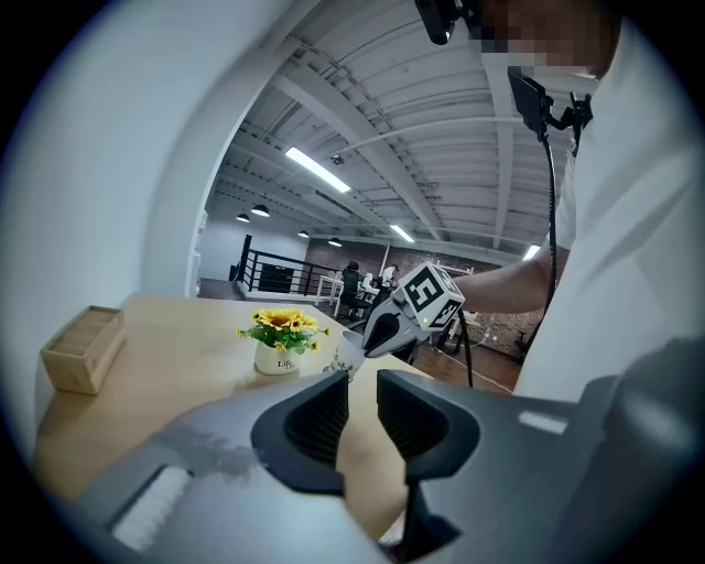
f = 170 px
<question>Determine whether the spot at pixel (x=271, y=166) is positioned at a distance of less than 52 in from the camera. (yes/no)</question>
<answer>no</answer>
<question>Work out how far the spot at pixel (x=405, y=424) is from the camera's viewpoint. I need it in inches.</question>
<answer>about 2.9 in</answer>
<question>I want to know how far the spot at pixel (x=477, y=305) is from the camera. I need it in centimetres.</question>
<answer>about 26.2 cm</answer>
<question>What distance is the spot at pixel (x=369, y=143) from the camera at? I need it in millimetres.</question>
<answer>about 1609 mm</answer>
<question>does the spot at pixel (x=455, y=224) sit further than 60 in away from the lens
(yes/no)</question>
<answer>yes</answer>
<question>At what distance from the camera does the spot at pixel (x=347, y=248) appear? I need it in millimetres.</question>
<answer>about 4906 mm</answer>
